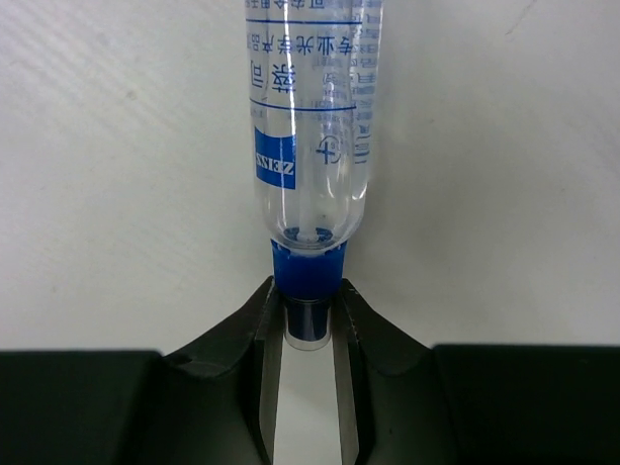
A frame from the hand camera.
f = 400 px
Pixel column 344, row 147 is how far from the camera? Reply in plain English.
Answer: Pixel column 344, row 147 has a depth from the camera of 3.8 in.
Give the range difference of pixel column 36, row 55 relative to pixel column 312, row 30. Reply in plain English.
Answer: The extra depth of pixel column 36, row 55 over pixel column 312, row 30 is 1.4 in.
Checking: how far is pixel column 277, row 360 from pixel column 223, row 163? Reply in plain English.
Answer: A straight line from pixel column 277, row 360 to pixel column 223, row 163 would be 2.7 in long.
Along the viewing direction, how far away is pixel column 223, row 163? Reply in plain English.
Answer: Pixel column 223, row 163 lies at roughly 5.2 in from the camera.
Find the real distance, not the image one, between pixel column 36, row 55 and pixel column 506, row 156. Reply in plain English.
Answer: The distance from pixel column 36, row 55 to pixel column 506, row 156 is 5.8 in.
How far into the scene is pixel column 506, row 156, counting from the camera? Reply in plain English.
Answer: The distance between the camera and pixel column 506, row 156 comes out to 4.9 in.
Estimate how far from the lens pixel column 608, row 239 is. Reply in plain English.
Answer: Pixel column 608, row 239 appears at a camera distance of 5.4 in.
